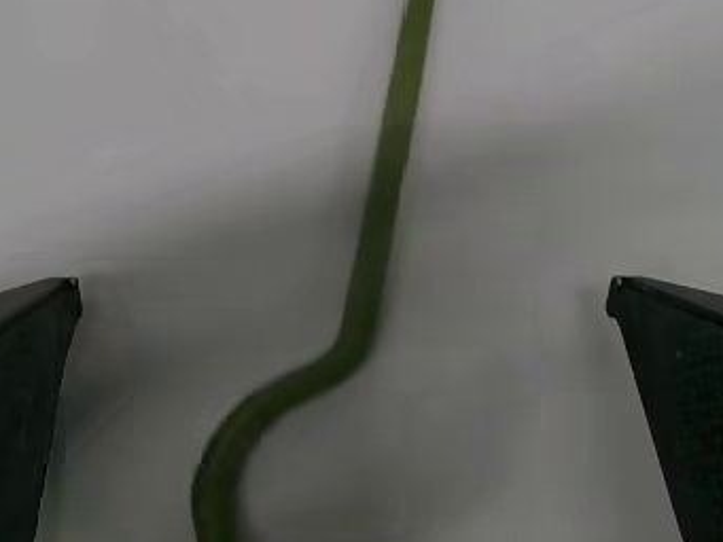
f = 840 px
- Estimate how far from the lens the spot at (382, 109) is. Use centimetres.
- 11.7 cm
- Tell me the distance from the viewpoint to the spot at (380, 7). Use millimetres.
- 122 mm
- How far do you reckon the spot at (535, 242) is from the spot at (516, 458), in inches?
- 1.1 in
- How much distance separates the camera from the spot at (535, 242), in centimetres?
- 11.7 cm
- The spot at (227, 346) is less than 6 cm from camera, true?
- no
